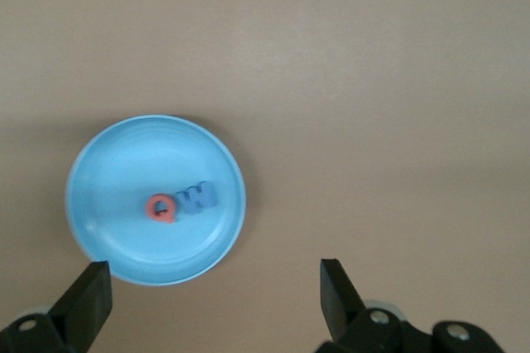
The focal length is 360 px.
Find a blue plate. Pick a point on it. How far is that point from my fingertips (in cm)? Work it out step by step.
Where the fingertips would meet: pixel (216, 265), depth ~ 16.4 cm
Blue plate: pixel (142, 157), depth ~ 41.2 cm
Forward = object depth - fingertip depth = 41.2 - 16.4 = 24.8 cm
Right of the fingertips ~ -10.2 cm
Down from the fingertips ~ -3.4 cm
Total distance = sqrt(forward**2 + right**2 + down**2) = sqrt(24.8**2 + (-10.2)**2 + (-3.4)**2) = 27.0 cm
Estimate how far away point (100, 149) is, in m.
0.399
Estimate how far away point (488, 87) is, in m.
0.426
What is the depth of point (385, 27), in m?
0.413
